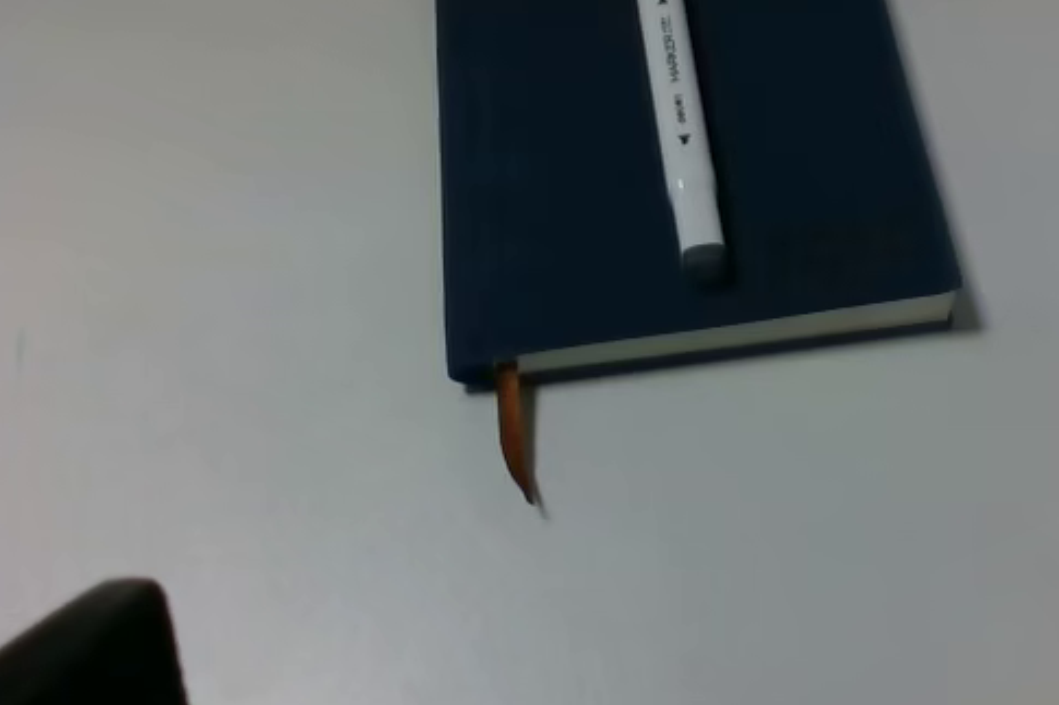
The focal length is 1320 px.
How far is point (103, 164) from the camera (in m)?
0.466
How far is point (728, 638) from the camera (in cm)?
35.8
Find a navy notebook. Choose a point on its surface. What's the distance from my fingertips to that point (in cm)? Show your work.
Where the fingertips would meet: at (715, 658), depth ~ 12.4 cm
Navy notebook: at (564, 273), depth ~ 40.4 cm
Ahead = object depth - fingertip depth = 40.4 - 12.4 = 28.0 cm
Right of the fingertips ~ -3.9 cm
Down from the fingertips ~ -4.9 cm
Distance = sqrt(ahead**2 + right**2 + down**2) = sqrt(28.0**2 + (-3.9)**2 + (-4.9)**2) = 28.7 cm
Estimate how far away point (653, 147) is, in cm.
42.8
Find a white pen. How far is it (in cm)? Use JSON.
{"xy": [684, 151], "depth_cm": 40.9}
